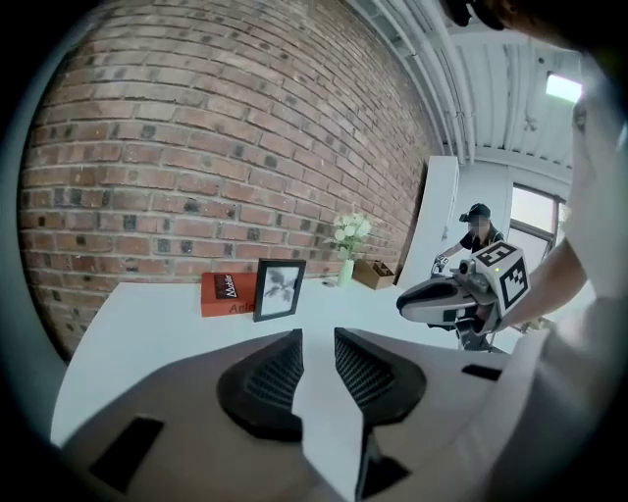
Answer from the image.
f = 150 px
The camera is separated from the red brick wall at 197,148 by 0.277 m.
Of point 265,216 and point 423,138, the one nearer the lens is point 265,216.
Point 419,221 and point 283,191 differ in depth, and the closer of them is point 283,191.
Measured in 3D, the distance from point 423,138 to the red brick wall at 197,148 is 1.762 m.
In terms of distance to the camera, between point 378,348 and point 235,157 the larger belongs to point 235,157.
The distance separating point 292,190 and point 378,348 is roughly 0.511 m.
The depth at point 292,190 is 0.488 m.
